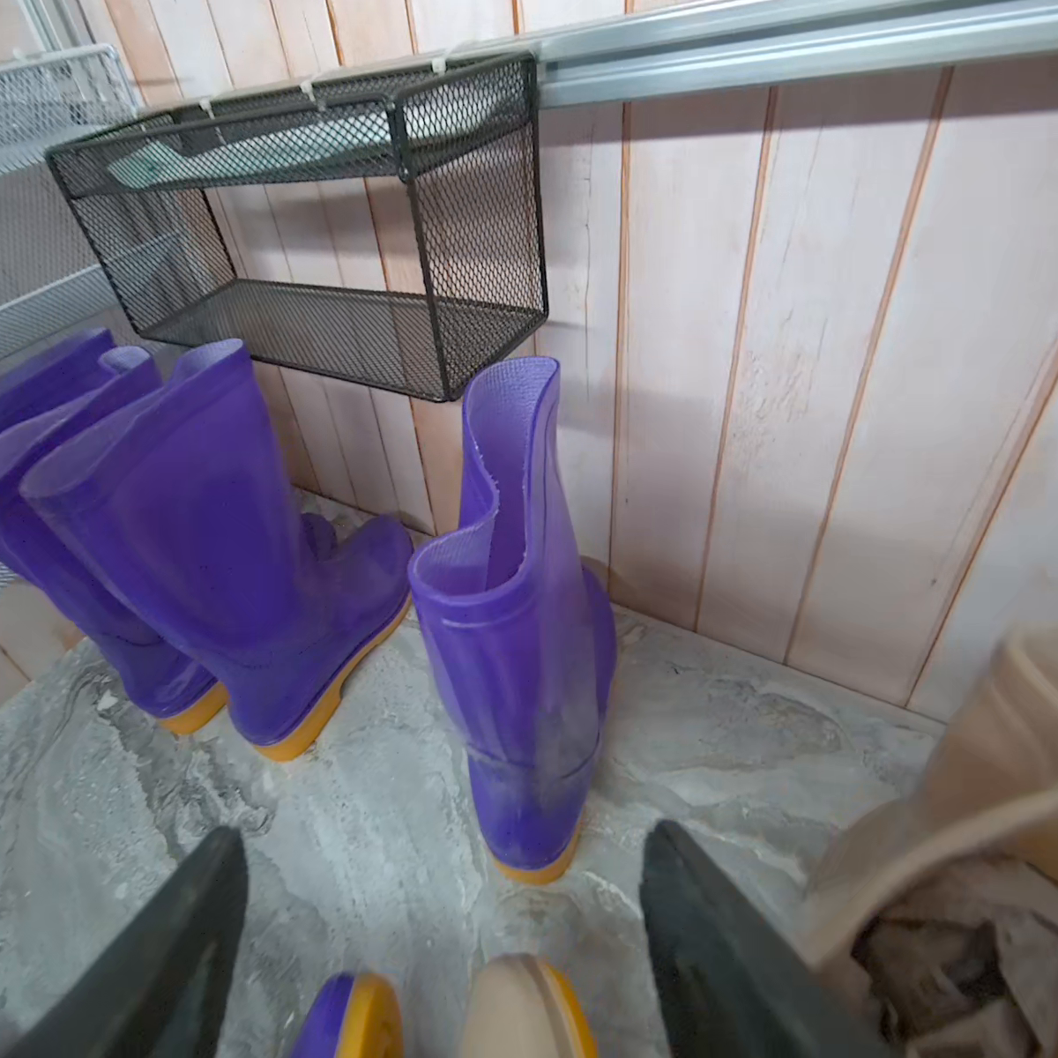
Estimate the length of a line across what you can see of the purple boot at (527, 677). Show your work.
True size ~ 27.0 cm
Edges: (466, 391), (568, 863)
Size in pixels = sqrt((568 - 466)**2 + (863 - 391)**2) = 483 px
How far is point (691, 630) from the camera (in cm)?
52.1
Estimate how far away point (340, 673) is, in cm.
49.9
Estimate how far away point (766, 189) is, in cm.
32.1
